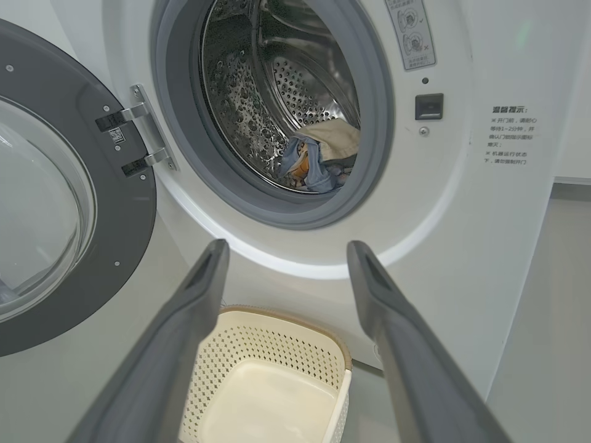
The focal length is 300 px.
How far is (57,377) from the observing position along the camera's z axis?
1.871 feet

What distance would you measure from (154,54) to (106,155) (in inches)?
5.61

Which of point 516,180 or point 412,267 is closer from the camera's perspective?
point 516,180

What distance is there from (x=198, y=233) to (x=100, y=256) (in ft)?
0.487

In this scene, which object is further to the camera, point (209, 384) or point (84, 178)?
point (209, 384)

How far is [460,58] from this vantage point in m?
0.210

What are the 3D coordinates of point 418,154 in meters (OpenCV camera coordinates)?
(0.106, -0.058, 0.271)

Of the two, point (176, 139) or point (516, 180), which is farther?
point (176, 139)

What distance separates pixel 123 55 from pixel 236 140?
0.848ft

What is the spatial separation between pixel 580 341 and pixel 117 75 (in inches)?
31.25

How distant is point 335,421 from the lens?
13.15 inches

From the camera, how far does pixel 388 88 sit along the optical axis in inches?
9.88

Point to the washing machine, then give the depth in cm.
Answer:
[498, 215], 25.3 cm

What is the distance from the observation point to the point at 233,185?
1.454 ft

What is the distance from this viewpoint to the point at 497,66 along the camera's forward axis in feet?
0.644

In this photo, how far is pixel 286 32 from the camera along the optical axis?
576 mm

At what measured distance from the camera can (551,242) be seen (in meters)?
0.667

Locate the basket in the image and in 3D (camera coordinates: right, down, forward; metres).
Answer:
(264, 370), at (-0.058, 0.271, 0.551)

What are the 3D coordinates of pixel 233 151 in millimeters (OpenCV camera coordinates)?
(-100, -111, 475)
